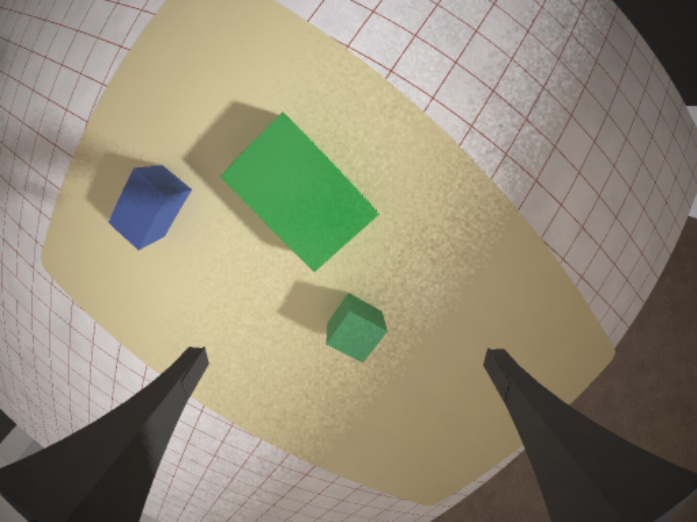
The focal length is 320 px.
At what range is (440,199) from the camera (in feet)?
0.727

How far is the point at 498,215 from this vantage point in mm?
226

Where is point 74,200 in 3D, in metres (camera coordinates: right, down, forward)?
(-0.246, -0.054, 0.209)

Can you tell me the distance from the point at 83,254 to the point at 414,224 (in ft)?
0.963

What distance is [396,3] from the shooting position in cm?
17.6

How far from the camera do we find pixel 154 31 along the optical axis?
171 mm

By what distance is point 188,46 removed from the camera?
0.179 metres

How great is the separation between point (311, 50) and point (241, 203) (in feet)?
0.392

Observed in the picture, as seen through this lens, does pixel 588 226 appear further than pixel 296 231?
Yes

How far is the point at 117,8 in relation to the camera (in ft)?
0.522

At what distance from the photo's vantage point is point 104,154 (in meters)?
0.199

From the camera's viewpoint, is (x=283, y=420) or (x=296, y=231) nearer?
(x=296, y=231)

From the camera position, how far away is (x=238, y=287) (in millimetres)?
238

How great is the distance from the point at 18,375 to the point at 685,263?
3.691ft

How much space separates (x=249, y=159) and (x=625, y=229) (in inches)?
13.44

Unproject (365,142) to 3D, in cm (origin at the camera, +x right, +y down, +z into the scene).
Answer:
(1.2, -8.1, 20.8)

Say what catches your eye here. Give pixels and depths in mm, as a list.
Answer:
- block [298,192]: 187 mm
- cube [355,328]: 216 mm
